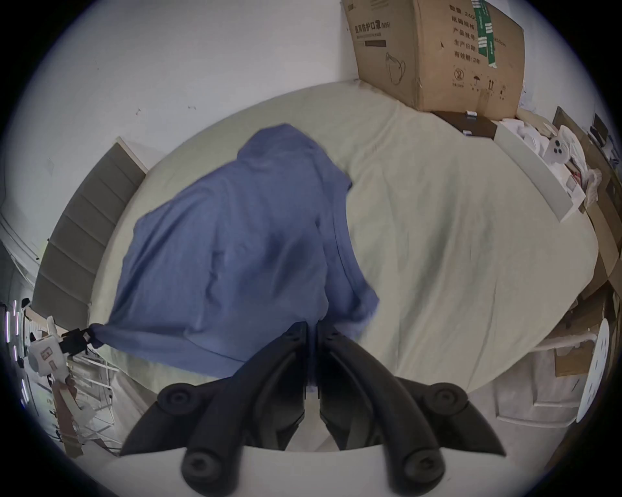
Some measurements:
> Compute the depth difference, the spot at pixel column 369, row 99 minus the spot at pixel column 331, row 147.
Estimated 0.123 metres.
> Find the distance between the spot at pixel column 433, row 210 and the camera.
Approximately 0.218 metres.
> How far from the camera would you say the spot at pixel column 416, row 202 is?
Roughly 0.231 metres.
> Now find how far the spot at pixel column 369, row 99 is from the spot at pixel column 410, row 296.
It comes to 0.628 metres.
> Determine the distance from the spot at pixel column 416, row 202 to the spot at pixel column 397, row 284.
Roughly 0.127 metres.
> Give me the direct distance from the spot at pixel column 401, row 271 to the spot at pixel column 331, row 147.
That's roughly 0.282 metres.
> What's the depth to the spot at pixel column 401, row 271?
Maybe 0.193 metres.
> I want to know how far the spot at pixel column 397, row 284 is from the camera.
It's 0.188 metres away.
